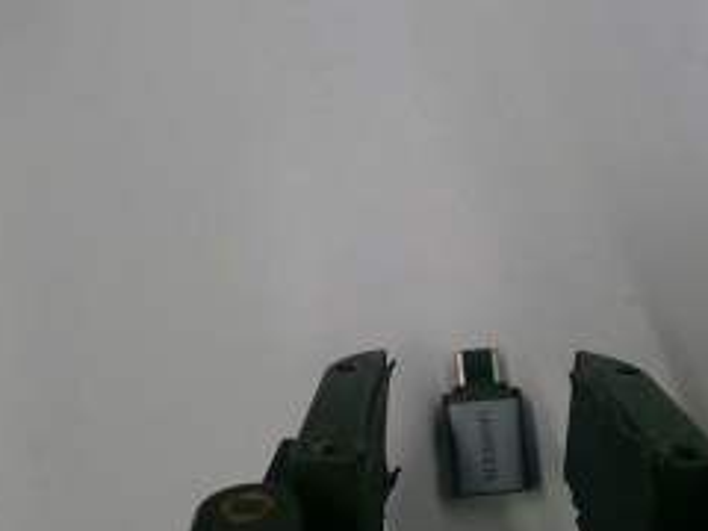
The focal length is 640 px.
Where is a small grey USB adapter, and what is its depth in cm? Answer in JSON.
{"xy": [482, 405], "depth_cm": 11.3}
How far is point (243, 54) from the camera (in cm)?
14.4
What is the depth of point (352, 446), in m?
0.071
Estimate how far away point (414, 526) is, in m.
0.115
